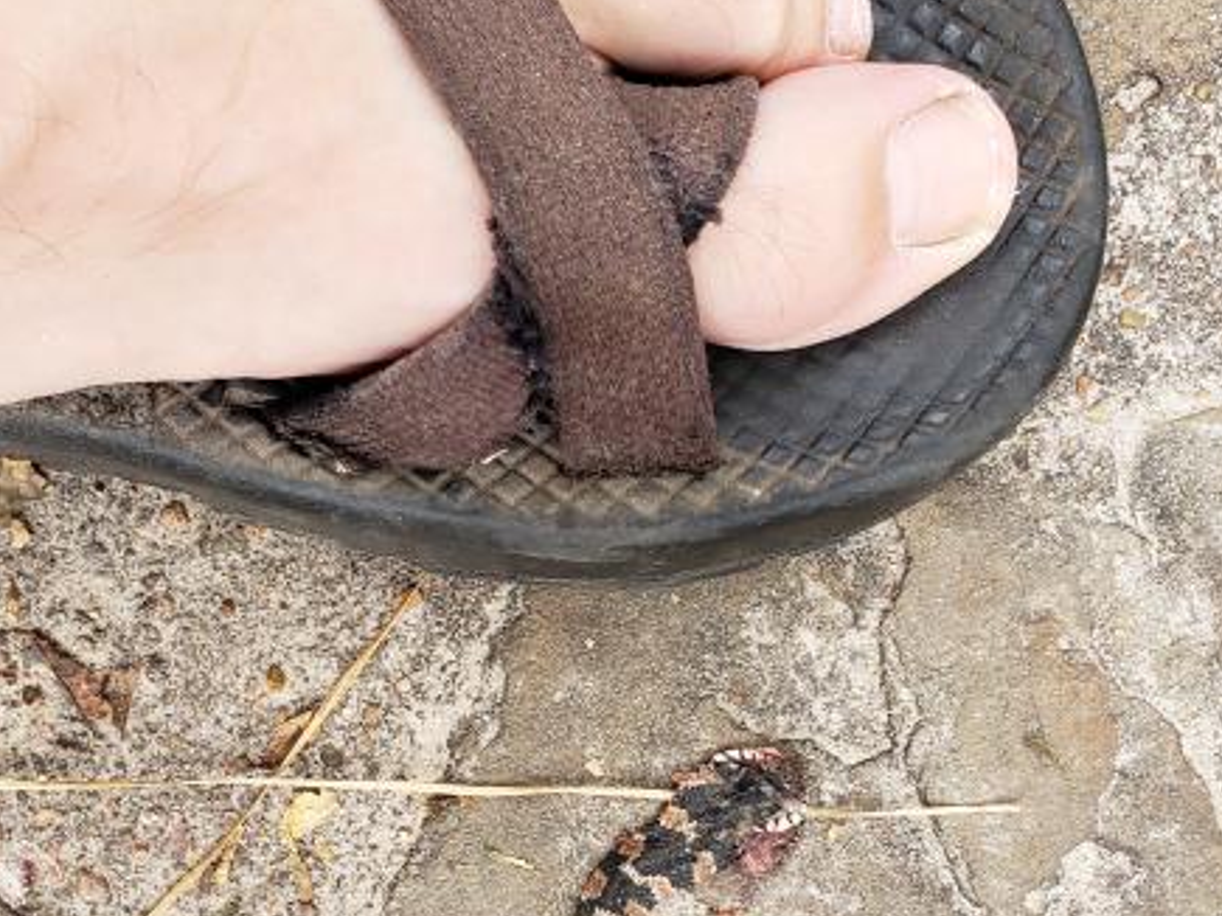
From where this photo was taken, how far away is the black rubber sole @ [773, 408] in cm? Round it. About 35 cm.
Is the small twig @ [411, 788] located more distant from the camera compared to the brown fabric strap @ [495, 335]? yes
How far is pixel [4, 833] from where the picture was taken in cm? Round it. The camera is 38 cm from pixel [4, 833].
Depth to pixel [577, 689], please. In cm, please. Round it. Its depth is about 38 cm.
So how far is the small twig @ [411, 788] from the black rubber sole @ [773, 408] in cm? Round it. That's roughly 7 cm.
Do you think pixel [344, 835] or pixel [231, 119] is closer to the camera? Going with pixel [231, 119].
